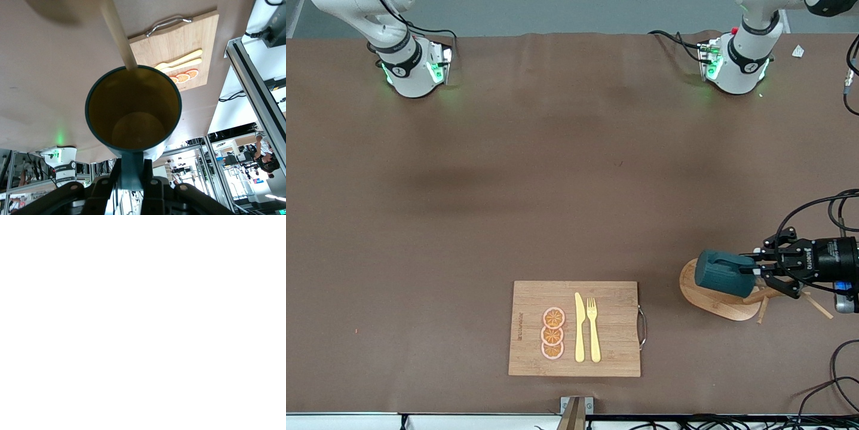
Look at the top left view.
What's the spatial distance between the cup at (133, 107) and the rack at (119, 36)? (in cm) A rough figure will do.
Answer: about 8 centimetres
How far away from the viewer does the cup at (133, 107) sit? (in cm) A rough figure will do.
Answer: about 21 centimetres
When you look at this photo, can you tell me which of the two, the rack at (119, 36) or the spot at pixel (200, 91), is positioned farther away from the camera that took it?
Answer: the spot at pixel (200, 91)
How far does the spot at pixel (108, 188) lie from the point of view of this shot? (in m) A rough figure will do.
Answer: about 0.11 metres
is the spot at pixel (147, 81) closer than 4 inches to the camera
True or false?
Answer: false
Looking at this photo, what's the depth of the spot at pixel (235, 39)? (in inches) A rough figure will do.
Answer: about 20 inches
